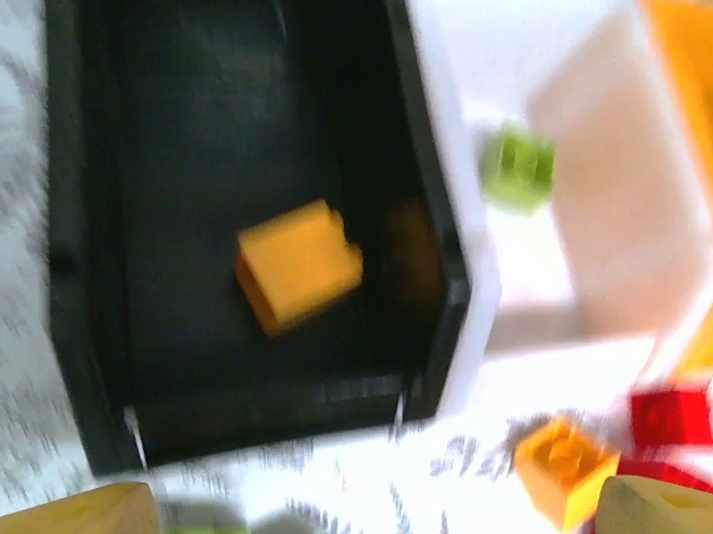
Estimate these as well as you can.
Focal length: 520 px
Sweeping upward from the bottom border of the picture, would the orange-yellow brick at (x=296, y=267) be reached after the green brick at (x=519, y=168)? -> No.
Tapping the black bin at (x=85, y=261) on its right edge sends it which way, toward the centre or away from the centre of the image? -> Away from the centre.
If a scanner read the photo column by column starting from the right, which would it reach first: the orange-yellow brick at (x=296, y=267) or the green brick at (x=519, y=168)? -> The green brick.
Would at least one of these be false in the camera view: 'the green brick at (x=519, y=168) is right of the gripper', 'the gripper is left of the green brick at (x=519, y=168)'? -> No.
